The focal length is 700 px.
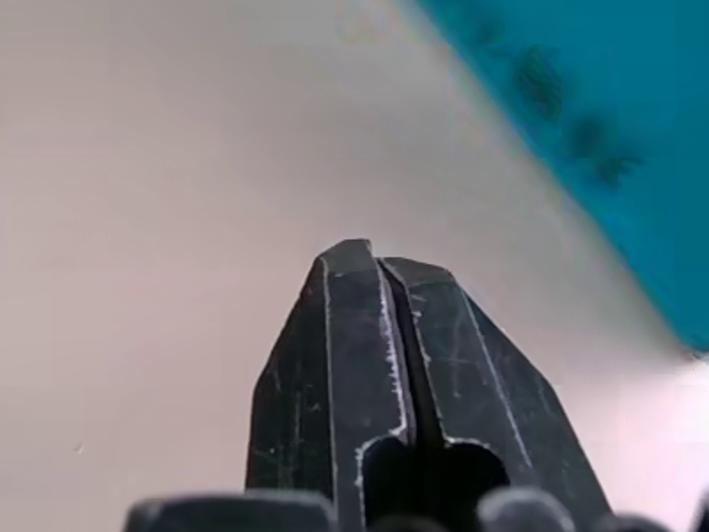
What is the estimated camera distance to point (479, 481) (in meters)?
0.063

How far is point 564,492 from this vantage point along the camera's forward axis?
60 mm

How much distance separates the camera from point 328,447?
60 mm

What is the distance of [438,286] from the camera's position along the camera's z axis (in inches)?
3.15

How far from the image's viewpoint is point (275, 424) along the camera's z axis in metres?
0.067

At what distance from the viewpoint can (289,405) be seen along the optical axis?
6.7cm

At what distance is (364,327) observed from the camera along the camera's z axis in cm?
7.2

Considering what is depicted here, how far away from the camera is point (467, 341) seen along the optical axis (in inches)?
2.87

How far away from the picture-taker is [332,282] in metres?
0.079
